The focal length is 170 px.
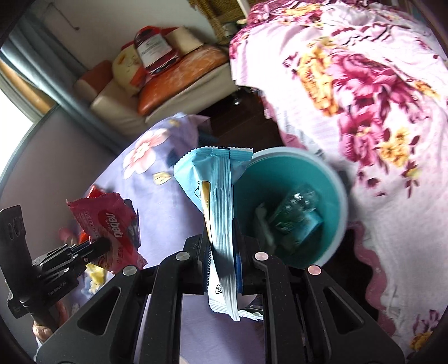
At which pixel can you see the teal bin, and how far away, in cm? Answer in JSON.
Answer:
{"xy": [330, 179], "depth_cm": 24.1}

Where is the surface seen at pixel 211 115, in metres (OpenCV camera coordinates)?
(-0.076, -0.484, 1.209)

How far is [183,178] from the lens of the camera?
11.9 centimetres

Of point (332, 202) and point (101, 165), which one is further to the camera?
point (101, 165)

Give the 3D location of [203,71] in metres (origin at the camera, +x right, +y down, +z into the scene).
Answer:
(-0.107, -0.630, 0.850)

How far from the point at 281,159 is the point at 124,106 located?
1.00 meters

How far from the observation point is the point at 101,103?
0.76 m

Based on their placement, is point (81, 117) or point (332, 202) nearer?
point (332, 202)

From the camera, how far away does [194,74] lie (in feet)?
2.81

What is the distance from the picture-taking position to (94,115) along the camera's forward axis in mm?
779

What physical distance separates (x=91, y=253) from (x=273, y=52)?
1.588 ft

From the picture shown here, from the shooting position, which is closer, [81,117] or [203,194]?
[203,194]

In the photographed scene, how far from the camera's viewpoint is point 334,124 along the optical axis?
0.24m

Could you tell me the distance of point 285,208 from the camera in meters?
0.34

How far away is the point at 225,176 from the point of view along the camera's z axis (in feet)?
0.36

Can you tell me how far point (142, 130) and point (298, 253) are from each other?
1.09 m

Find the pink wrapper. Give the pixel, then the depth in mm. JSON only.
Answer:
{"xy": [109, 224], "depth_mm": 160}

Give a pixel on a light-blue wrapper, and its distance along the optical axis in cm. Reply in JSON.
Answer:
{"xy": [218, 196], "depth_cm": 10.2}

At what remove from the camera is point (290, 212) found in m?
0.34

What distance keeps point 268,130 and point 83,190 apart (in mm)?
1104
